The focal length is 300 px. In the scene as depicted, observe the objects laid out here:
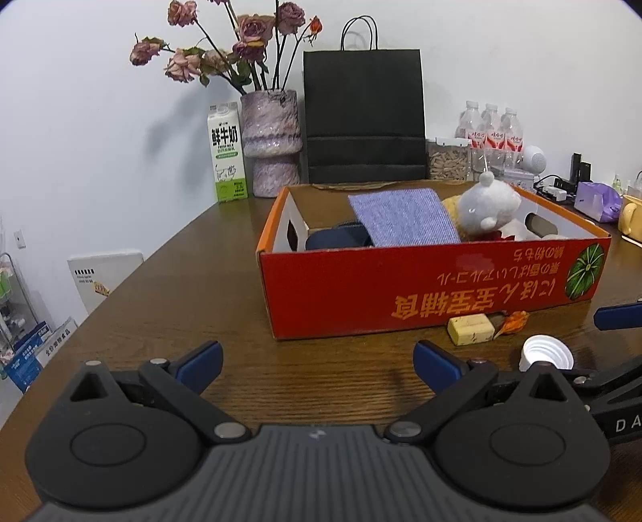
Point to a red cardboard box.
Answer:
(433, 289)

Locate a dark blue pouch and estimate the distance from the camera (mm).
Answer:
(337,237), 307 mm

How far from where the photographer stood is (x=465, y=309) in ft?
0.689

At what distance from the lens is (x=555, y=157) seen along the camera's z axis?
652 millimetres

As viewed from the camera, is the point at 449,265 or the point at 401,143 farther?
the point at 401,143

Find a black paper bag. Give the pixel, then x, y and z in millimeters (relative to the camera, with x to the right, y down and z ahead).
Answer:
(363,117), at (93, -319, 572)

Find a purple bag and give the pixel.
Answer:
[598, 201]

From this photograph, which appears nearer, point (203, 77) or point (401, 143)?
point (203, 77)

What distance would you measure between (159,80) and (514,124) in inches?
38.25

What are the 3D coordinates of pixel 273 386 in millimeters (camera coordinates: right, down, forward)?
(-30, 77, 182)

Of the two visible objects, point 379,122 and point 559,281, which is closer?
point 559,281

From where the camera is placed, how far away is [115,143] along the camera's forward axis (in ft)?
2.306

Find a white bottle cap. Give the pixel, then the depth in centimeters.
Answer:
(546, 352), 15.7 centimeters

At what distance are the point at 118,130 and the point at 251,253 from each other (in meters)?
0.718

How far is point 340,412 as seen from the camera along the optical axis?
0.161m

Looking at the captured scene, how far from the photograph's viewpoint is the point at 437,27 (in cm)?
53.4

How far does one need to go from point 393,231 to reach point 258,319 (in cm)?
13.9

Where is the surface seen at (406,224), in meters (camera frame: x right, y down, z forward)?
(0.081, -0.041, 0.271)

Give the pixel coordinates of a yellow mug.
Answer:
(630, 219)

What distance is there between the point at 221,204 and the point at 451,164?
529 mm

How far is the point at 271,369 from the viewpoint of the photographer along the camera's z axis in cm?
19.6

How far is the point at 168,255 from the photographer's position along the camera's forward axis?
40.1 cm

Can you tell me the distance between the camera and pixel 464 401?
68mm
